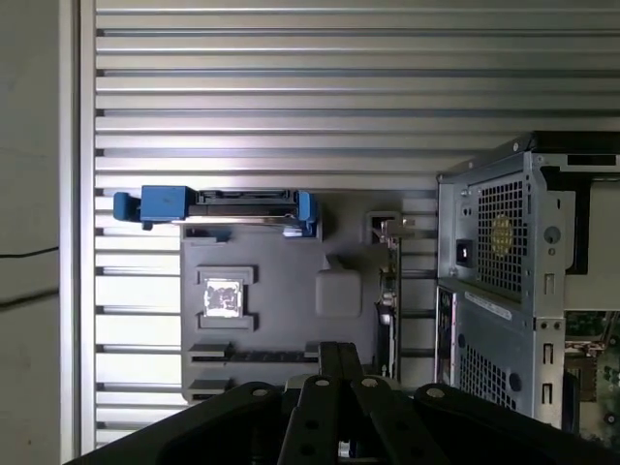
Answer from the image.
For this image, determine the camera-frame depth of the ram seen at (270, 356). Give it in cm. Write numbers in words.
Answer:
Thirty-six centimetres.
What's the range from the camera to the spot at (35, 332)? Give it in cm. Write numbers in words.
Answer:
One hundred twenty-two centimetres.
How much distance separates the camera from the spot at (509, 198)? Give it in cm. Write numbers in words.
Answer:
Twenty-six centimetres.
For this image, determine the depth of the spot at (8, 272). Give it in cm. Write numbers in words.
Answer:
One hundred twenty-two centimetres.
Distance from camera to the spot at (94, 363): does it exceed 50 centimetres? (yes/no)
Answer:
No.
